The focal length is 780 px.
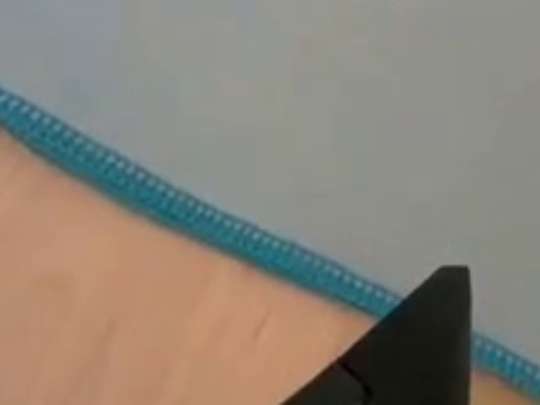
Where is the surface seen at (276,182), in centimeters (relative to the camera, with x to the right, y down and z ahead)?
(0.2, -0.5, 19.3)

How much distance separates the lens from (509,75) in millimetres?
195

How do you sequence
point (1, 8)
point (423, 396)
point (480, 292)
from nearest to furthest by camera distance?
point (423, 396)
point (480, 292)
point (1, 8)

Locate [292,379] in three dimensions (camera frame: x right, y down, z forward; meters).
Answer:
(0.006, 0.040, 0.180)

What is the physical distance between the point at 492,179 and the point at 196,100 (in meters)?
0.076

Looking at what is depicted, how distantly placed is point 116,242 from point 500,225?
90 mm

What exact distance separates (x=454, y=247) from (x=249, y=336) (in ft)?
0.170

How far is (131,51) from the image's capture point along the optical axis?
20.5cm

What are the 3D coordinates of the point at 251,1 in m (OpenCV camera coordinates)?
(-0.004, -0.052, 0.207)

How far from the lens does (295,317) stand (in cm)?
18.4

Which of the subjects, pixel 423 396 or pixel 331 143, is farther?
pixel 331 143

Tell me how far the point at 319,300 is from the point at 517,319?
0.047 metres

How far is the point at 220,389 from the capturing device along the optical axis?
0.181 m

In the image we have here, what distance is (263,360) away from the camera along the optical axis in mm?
182

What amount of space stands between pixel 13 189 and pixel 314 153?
69mm

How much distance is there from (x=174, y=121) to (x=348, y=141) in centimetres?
4.2

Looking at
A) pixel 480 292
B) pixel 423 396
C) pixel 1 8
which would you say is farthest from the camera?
pixel 1 8

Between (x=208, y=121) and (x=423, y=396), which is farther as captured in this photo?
(x=208, y=121)

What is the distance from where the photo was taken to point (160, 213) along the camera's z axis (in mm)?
193

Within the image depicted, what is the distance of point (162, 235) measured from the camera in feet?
0.630

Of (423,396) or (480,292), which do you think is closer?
(423,396)

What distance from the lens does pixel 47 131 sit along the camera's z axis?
20.1cm

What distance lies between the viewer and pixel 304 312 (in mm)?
184
